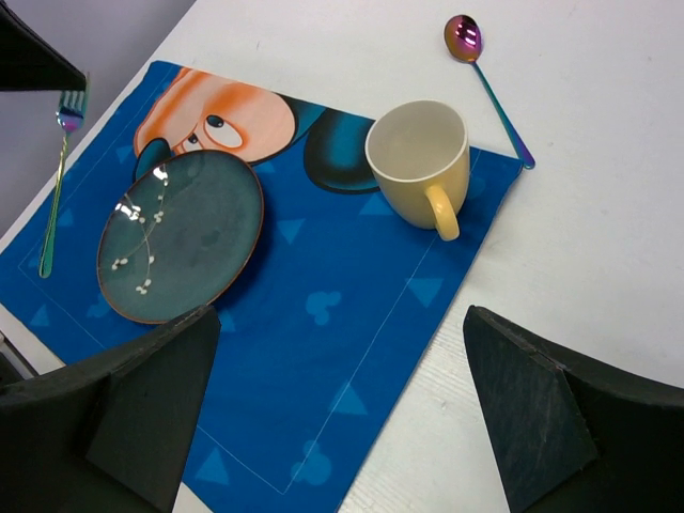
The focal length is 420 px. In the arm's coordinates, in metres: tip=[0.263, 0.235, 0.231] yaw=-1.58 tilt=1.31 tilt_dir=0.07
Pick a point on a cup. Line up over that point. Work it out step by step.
Cup: at (417, 144)
Going straight down, the gripper lands at: (423, 394)
Offset right in the picture ≈ 0.020 m
Offset up in the picture ≈ 0.202 m
Picture right, in the arm's axes = (cos(yaw), sin(yaw)) = (cos(-1.58), sin(-1.58)) = (-0.009, -1.000)
Picture up, in the arm's axes = (-sin(yaw), cos(yaw)) = (1.000, -0.009)
Move = offset right × picture right + offset up × picture up = 0.020 × (-0.009, -1.000) + 0.202 × (1.000, -0.009) = (0.202, -0.022) m
Goal = tip + move = (0.263, 0.235) + (0.202, -0.022) = (0.465, 0.213) m
Distance to move = √(0.202² + (-0.022)²) = 0.203 m
Lined up before moving (within 0.02 m)? 0.203 ≥ 0.02, so no
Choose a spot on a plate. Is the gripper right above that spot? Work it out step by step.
Plate: at (182, 234)
Going straight down, the gripper lands at: (423, 394)
Offset right in the picture ≈ -0.260 m
Offset up in the picture ≈ 0.186 m
Picture right, in the arm's axes = (cos(yaw), sin(yaw)) = (cos(-1.58), sin(-1.58)) = (-0.009, -1.000)
Picture up, in the arm's axes = (-sin(yaw), cos(yaw)) = (1.000, -0.009)
Move = offset right × picture right + offset up × picture up = -0.260 × (-0.009, -1.000) + 0.186 × (1.000, -0.009) = (0.188, 0.258) m
Goal = tip + move = (0.263, 0.235) + (0.188, 0.258) = (0.451, 0.493) m
Distance to move = √(0.188² + 0.258²) = 0.319 m
Lined up (within 0.02 m)? 0.319 ≥ 0.02, so no
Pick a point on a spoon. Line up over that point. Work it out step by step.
Spoon: at (462, 31)
Going straight down, the gripper lands at: (423, 394)
Offset right in the picture ≈ 0.079 m
Offset up in the picture ≈ 0.375 m
Picture right, in the arm's axes = (cos(yaw), sin(yaw)) = (cos(-1.58), sin(-1.58)) = (-0.009, -1.000)
Picture up, in the arm's axes = (-sin(yaw), cos(yaw)) = (1.000, -0.009)
Move = offset right × picture right + offset up × picture up = 0.079 × (-0.009, -1.000) + 0.375 × (1.000, -0.009) = (0.374, -0.082) m
Goal = tip + move = (0.263, 0.235) + (0.374, -0.082) = (0.637, 0.153) m
Distance to move = √(0.374² + (-0.082)²) = 0.383 m
Lined up before moving (within 0.02 m)? 0.383 ≥ 0.02, so no
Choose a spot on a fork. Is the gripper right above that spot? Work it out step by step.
Fork: at (72, 100)
Going straight down, the gripper lands at: (423, 394)
Offset right in the picture ≈ -0.301 m
Offset up in the picture ≈ 0.269 m
Picture right, in the arm's axes = (cos(yaw), sin(yaw)) = (cos(-1.58), sin(-1.58)) = (-0.009, -1.000)
Picture up, in the arm's axes = (-sin(yaw), cos(yaw)) = (1.000, -0.009)
Move = offset right × picture right + offset up × picture up = -0.301 × (-0.009, -1.000) + 0.269 × (1.000, -0.009) = (0.272, 0.299) m
Goal = tip + move = (0.263, 0.235) + (0.272, 0.299) = (0.535, 0.534) m
Distance to move = √(0.272² + 0.299²) = 0.404 m
Lined up (within 0.02 m)? 0.404 ≥ 0.02, so no
